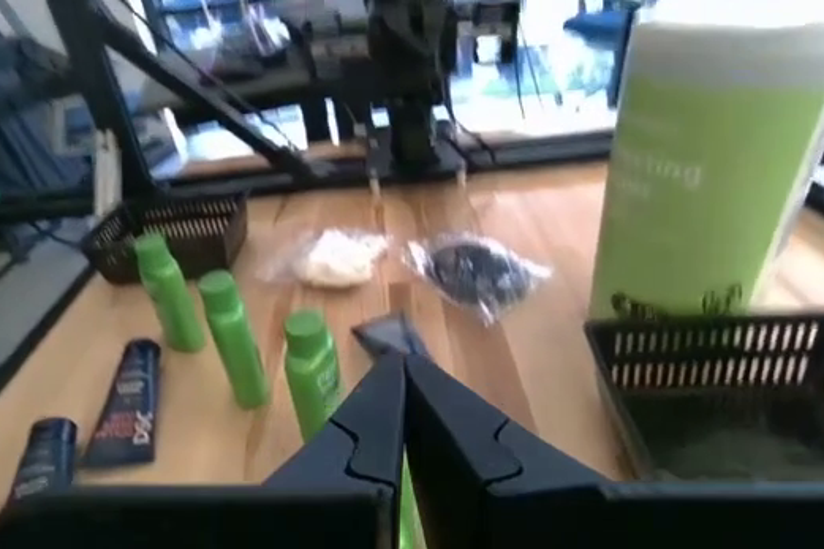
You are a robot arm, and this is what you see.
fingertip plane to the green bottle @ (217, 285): 203 millimetres
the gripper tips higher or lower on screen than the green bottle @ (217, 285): Lower
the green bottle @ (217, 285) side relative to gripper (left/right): Left
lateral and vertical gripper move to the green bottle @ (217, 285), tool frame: 100 millimetres left and 57 millimetres down
